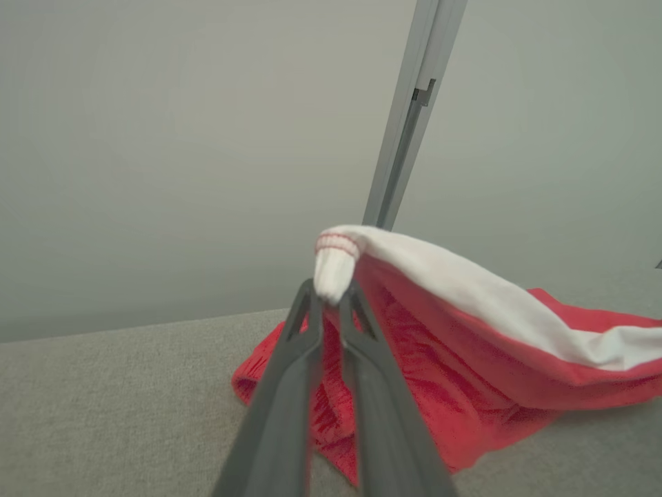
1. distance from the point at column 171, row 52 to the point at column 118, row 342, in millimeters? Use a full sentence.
The actual distance between the point at column 171, row 52 and the point at column 118, row 342 is close to 263 mm.
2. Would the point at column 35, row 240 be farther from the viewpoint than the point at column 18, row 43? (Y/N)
Y
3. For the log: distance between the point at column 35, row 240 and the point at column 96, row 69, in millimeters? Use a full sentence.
Between the point at column 35, row 240 and the point at column 96, row 69, the distance is 200 mm.
